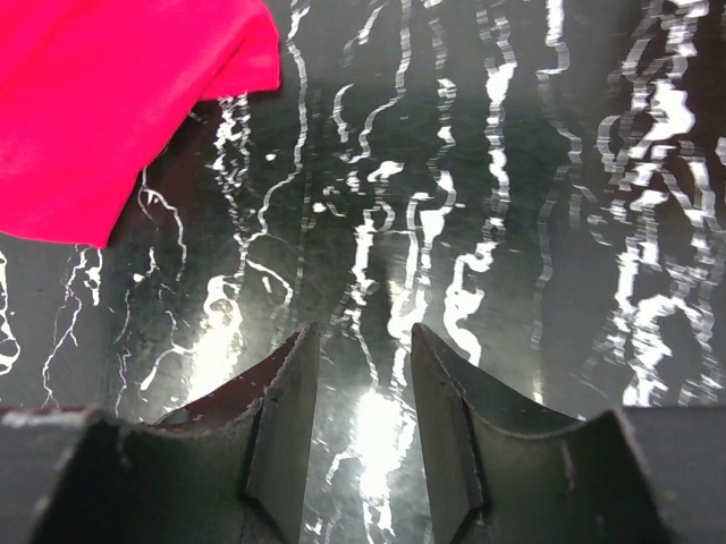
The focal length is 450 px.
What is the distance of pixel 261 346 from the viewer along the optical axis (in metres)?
0.314

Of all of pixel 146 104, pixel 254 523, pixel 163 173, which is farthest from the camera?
pixel 163 173

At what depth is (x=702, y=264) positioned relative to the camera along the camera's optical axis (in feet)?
1.041

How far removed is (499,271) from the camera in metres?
0.315

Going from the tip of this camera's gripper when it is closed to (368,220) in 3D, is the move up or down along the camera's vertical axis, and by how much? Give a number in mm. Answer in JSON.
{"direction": "up", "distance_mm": 59}

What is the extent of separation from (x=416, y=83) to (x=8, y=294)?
32.4 centimetres

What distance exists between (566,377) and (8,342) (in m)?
0.398

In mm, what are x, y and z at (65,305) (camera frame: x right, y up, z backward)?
(-214, -20, -310)

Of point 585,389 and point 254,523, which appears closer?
point 254,523

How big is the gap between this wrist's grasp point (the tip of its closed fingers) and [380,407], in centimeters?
18.3

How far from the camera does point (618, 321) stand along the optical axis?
0.317 meters

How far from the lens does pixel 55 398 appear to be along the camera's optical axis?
1.023 ft

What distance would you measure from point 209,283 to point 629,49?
341 millimetres

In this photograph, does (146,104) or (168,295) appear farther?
(168,295)

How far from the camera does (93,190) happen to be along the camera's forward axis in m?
0.281

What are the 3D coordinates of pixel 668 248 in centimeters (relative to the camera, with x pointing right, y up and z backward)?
(21.7, 2.0, -31.7)

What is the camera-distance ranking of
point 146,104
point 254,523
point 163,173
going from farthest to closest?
1. point 163,173
2. point 146,104
3. point 254,523

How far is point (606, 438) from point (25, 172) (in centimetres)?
33.4

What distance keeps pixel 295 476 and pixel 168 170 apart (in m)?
0.268

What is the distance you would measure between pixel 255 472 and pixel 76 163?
28.1cm

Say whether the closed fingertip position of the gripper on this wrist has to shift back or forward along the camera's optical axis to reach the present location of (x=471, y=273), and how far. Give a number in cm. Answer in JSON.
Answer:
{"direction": "forward", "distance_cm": 16.6}

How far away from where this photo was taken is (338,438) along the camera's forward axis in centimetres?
31.6

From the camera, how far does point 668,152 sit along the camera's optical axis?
315 millimetres

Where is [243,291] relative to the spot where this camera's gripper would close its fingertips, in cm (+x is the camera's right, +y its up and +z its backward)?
(-8.6, 0.9, -16.3)

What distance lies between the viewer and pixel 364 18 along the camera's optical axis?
310 millimetres

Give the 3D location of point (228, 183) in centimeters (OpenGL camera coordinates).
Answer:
(-9.7, 6.6, -31.0)
